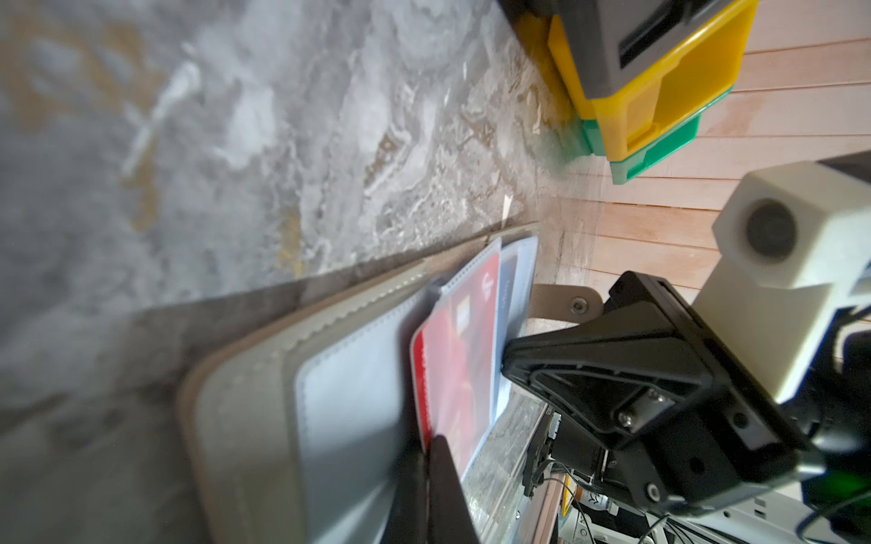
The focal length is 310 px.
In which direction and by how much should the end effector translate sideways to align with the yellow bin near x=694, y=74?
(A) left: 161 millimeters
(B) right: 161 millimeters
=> B
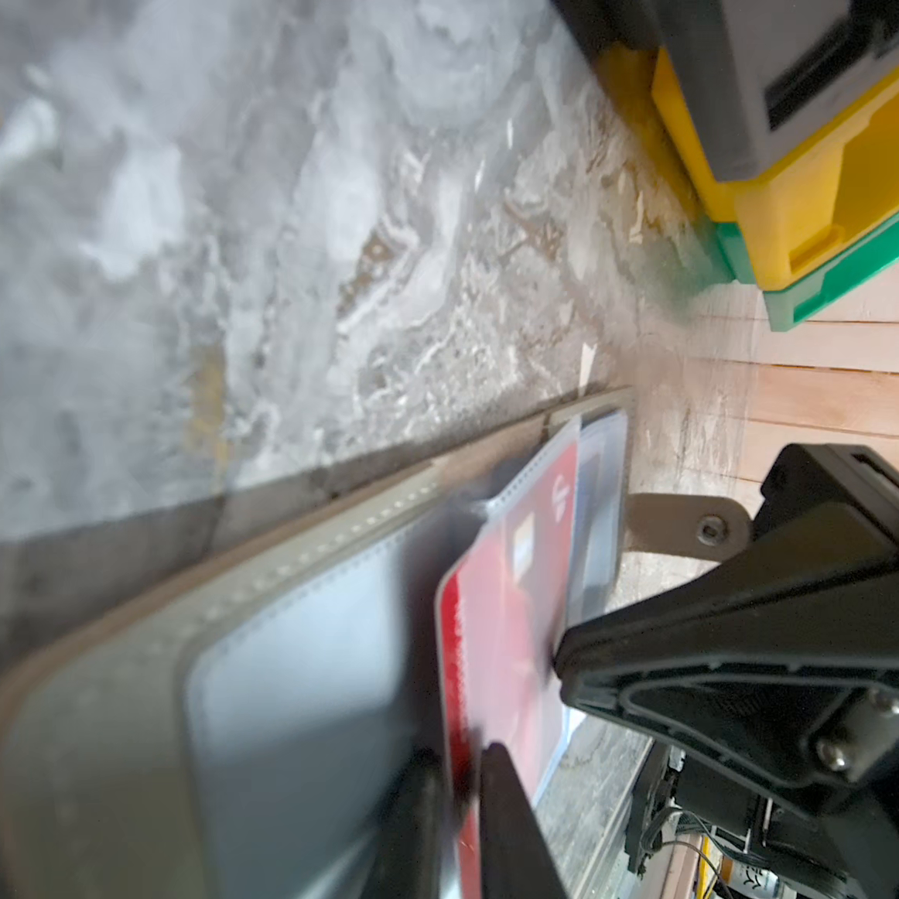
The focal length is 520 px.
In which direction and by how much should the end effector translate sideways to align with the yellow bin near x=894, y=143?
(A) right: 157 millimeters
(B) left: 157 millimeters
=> A
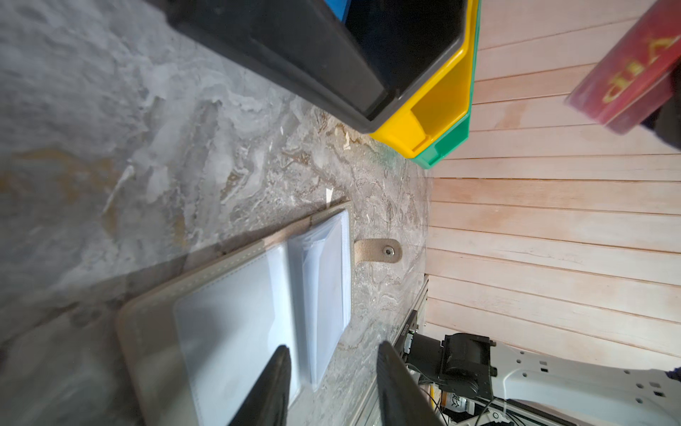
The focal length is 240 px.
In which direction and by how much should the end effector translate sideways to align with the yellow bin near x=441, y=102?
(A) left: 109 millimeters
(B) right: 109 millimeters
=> B
